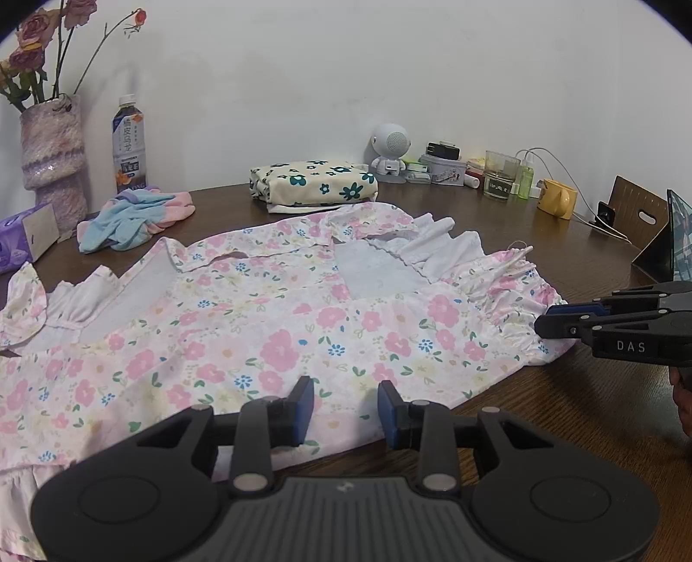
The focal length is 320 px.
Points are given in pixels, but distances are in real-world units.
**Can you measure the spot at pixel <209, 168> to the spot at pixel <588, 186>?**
1.421m

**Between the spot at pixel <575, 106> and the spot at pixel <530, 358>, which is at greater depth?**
The spot at pixel <575, 106>

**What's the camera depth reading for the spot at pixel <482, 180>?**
0.721m

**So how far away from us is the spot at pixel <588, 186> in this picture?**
1.015m

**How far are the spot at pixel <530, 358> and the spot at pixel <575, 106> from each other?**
1.254m

